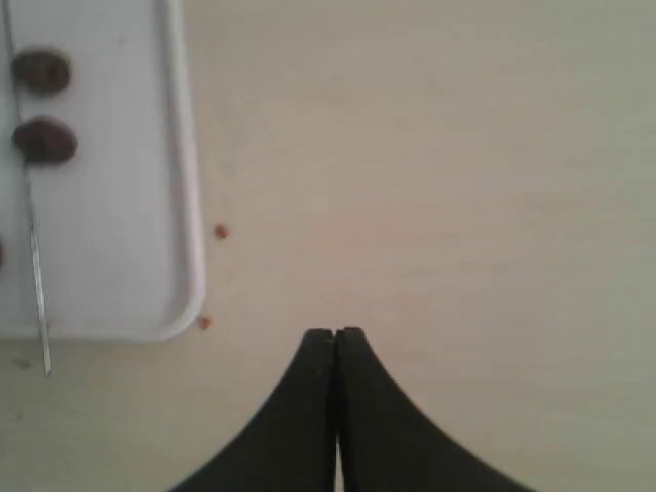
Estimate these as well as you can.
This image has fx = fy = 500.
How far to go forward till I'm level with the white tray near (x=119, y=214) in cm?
16.7 cm
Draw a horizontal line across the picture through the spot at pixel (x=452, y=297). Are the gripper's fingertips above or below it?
Below
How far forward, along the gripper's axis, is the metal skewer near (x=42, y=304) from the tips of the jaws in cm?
15.8 cm
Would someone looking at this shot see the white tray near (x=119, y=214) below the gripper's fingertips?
Nope
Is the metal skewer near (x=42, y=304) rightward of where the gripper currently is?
Nope
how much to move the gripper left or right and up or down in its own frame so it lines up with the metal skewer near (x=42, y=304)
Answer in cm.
16.2 cm left, 7.0 cm down
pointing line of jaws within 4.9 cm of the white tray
Nope
